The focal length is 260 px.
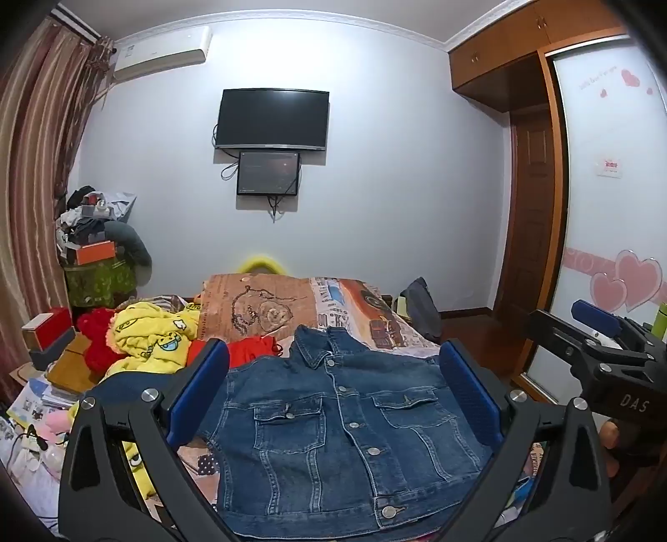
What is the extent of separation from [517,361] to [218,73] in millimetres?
2910

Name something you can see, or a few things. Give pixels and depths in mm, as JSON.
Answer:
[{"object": "orange-brown cartoon-print cover", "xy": [267, 304], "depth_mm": 868}, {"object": "smaller dark screen", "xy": [267, 173], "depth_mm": 1470}]

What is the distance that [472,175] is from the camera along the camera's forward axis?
5.975 ft

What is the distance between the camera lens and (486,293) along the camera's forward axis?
2.15m

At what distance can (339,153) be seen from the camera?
1.59 m

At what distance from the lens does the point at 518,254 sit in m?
1.79

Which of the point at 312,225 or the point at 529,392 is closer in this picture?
the point at 529,392

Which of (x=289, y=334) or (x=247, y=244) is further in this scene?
(x=247, y=244)

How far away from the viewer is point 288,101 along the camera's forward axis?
54.00 inches

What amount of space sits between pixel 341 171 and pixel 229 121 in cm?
82.3

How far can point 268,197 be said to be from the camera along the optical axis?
5.190 feet

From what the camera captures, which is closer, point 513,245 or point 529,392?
point 529,392

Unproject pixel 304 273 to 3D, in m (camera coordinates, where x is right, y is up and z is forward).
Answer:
(-0.207, -0.034, 1.755)

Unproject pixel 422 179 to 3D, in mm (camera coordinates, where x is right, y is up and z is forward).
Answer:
(651, 656, 1748)

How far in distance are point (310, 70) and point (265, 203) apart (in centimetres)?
101.3

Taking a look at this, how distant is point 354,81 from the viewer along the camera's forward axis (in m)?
1.47

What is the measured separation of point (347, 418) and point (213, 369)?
360 mm

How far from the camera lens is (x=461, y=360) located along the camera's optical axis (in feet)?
0.30
